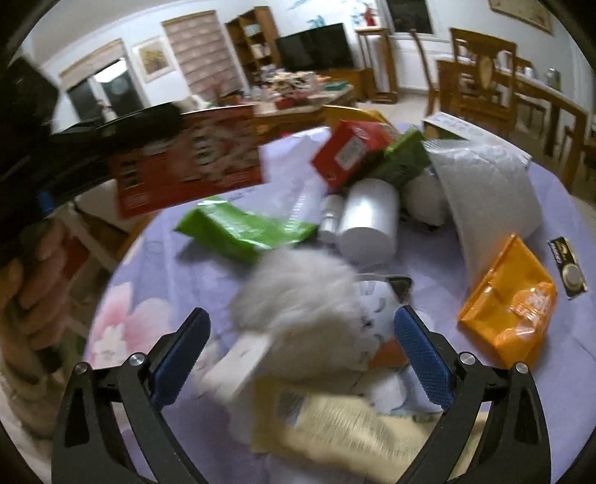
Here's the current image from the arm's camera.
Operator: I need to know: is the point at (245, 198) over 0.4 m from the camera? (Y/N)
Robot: N
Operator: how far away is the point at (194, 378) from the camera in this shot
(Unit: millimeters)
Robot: About 150 mm from the camera.
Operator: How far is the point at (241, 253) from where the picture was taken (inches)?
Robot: 8.0 in from the camera.
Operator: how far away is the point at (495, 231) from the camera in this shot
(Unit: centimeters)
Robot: Close to 12.4 cm.
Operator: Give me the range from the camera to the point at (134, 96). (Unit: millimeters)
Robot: Roughly 1995 mm.
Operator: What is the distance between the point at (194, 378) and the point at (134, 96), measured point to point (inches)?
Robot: Best guess: 141.5 in.
